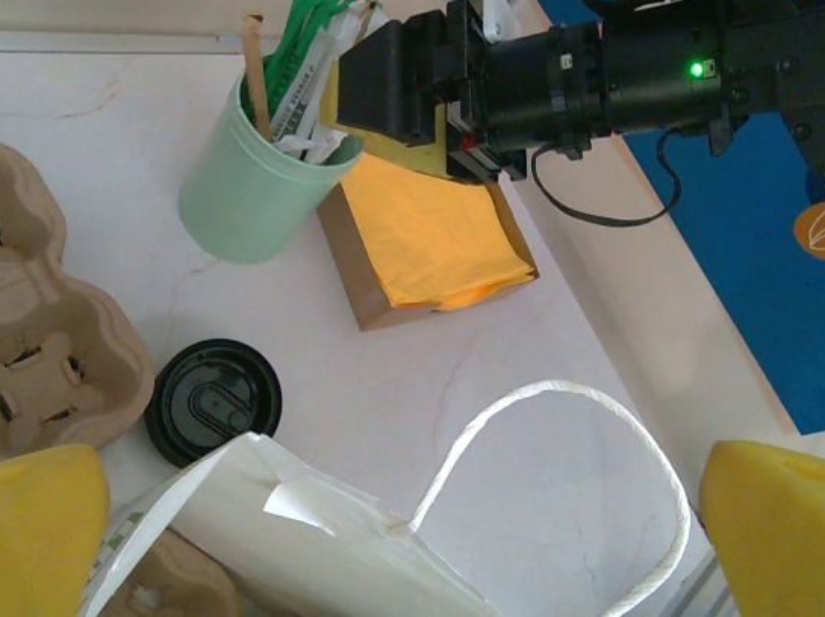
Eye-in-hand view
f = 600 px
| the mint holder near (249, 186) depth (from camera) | 43.5 centimeters |
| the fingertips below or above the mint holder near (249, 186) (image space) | Below |
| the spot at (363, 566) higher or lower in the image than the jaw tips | Lower |
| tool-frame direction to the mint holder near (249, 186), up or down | Down |
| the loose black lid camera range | 42.5 centimeters |
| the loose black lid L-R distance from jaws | Left 13.4 centimeters |
